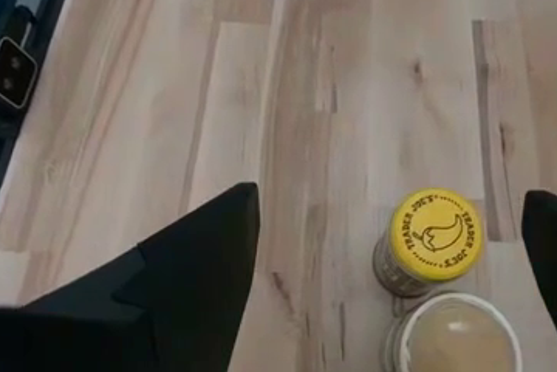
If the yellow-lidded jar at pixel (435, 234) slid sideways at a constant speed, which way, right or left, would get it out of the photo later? left
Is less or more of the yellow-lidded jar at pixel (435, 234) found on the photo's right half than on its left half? more
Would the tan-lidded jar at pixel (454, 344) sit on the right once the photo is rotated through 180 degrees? no
